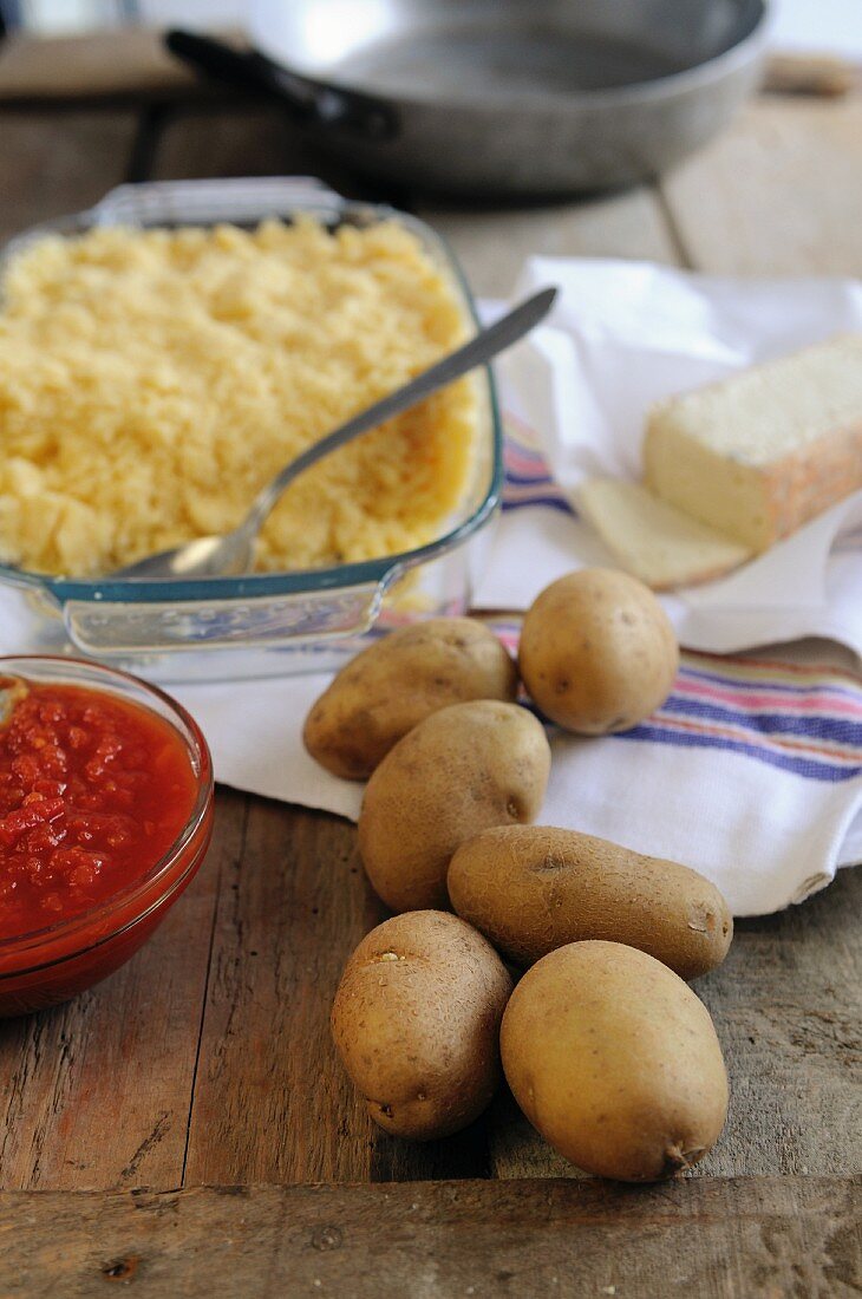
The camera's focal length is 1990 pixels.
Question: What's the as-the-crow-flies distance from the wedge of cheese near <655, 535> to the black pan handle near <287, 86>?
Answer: 35.9 centimeters

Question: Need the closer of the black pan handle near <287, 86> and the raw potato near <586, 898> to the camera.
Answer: the raw potato

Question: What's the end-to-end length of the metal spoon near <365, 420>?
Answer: 20.3 centimeters

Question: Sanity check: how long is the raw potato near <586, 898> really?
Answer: 9.2 centimeters

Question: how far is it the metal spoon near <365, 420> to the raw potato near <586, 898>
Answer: 24.5 centimeters

